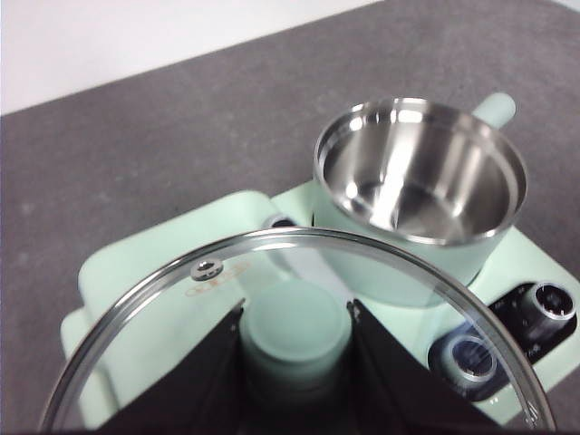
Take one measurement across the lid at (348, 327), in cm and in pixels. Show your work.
Actual size ≈ 15.2 cm
Edges: (91, 329), (503, 327)
Apparent size = √((503 - 91)² + (329 - 327)²) = 412 px
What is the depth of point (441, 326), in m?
0.312
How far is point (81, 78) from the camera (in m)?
0.597
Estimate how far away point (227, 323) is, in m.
0.106
